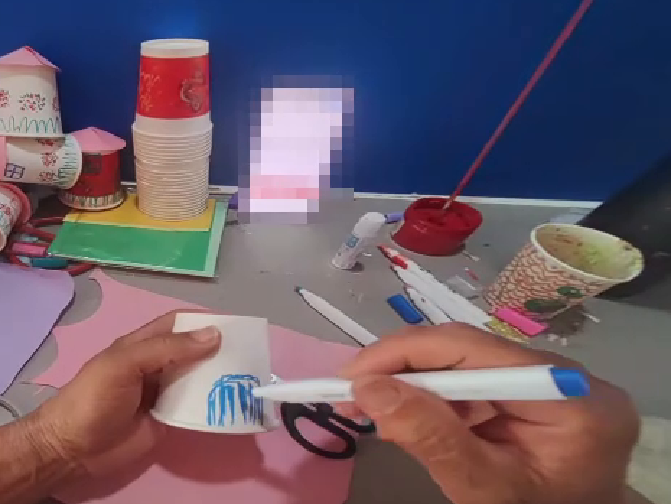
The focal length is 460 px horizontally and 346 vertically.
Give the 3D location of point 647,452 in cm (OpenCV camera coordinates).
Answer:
(17.7, 16.6, 37.7)

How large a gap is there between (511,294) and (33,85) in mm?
448

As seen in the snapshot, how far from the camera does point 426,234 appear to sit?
0.504 meters

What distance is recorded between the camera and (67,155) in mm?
369

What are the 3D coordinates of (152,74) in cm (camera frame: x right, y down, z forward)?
(-13.5, -18.8, 34.9)

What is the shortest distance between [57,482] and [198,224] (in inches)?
12.69

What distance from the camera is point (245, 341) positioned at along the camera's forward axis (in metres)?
0.248

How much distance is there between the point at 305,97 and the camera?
0.450 m

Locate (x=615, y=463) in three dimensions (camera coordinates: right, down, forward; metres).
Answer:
(0.081, 0.090, 0.189)

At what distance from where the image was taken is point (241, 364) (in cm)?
23.9

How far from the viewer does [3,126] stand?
1.049 feet

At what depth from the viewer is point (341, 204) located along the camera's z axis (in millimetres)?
549

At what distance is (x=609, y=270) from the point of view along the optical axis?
1.535 feet

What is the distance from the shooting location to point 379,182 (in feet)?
1.671

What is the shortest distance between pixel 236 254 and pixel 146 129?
17.3cm
